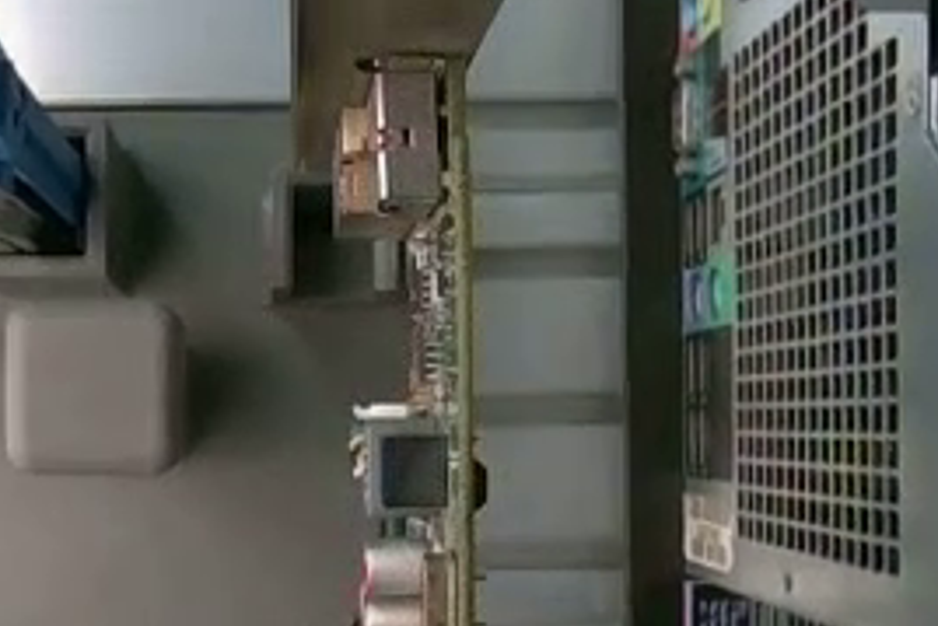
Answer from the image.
How wide should I open the fingers to get around the grey block located at (x=96, y=368)? Reply in plain English.
My estimate is 1.2 inches.
